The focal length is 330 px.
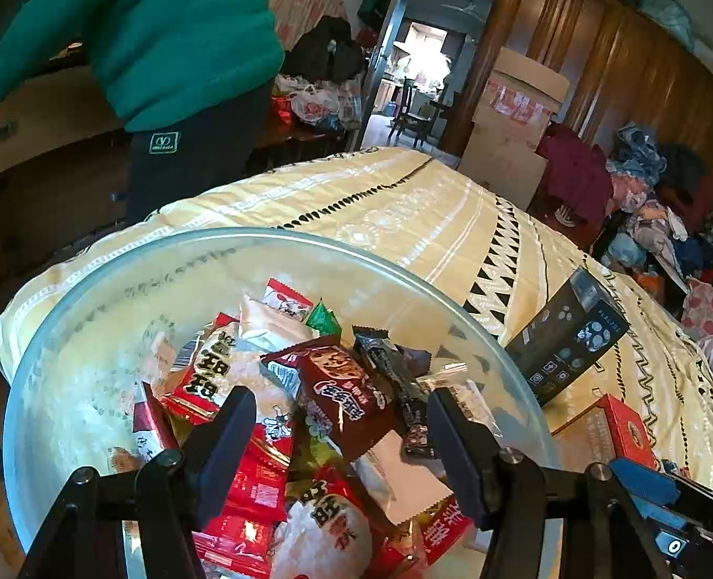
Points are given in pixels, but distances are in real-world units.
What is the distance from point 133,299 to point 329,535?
20.2cm

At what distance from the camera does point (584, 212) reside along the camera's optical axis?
1331mm

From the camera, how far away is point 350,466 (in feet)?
0.509

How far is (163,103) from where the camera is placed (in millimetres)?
366

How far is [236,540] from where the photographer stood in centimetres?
12.7

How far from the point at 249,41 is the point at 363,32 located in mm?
2323

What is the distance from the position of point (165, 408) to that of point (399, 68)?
5370mm

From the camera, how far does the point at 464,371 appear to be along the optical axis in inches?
10.32

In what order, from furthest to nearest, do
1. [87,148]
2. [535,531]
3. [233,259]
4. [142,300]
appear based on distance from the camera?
[87,148] > [233,259] > [142,300] > [535,531]

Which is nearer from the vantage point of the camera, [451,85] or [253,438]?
[253,438]

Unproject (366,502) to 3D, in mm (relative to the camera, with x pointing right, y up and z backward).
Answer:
(6, -107, -138)

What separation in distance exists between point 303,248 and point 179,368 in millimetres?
149

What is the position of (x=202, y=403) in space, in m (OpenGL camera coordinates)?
(-0.083, -0.061, -0.154)

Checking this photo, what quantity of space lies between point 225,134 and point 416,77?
15.705ft

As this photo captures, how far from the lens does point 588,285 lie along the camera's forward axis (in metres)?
0.342

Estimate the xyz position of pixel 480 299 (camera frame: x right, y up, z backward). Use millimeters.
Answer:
(221, -15, -550)

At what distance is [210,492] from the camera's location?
63mm

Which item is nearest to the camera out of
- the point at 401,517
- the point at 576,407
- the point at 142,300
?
the point at 401,517

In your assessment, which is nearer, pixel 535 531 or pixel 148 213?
pixel 535 531

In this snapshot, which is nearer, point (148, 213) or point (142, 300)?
point (142, 300)

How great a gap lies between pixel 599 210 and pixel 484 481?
5.869 feet

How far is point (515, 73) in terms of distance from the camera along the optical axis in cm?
127.8

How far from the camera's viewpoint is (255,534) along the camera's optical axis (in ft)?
0.438
